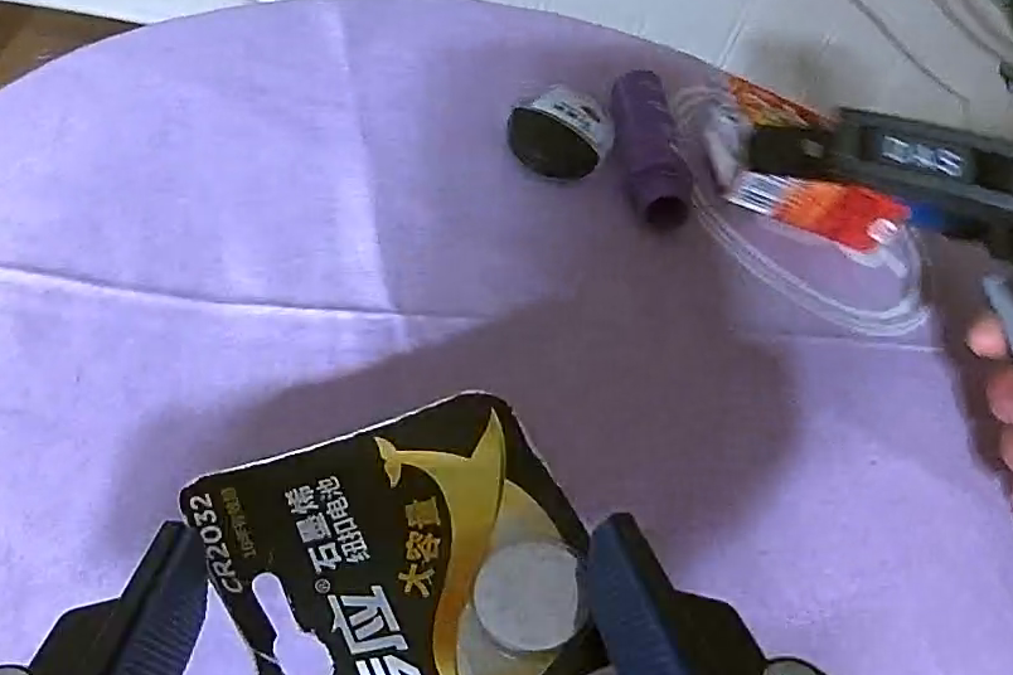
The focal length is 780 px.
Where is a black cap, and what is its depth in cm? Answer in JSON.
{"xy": [556, 131], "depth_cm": 27.9}
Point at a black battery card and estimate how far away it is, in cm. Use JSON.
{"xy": [392, 584], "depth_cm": 12.6}
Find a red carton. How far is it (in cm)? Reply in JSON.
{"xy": [808, 207], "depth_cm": 29.5}
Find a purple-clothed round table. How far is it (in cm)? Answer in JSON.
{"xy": [115, 257], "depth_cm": 19.6}
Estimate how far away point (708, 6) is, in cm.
94.5
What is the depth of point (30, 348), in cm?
17.2
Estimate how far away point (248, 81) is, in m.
0.264
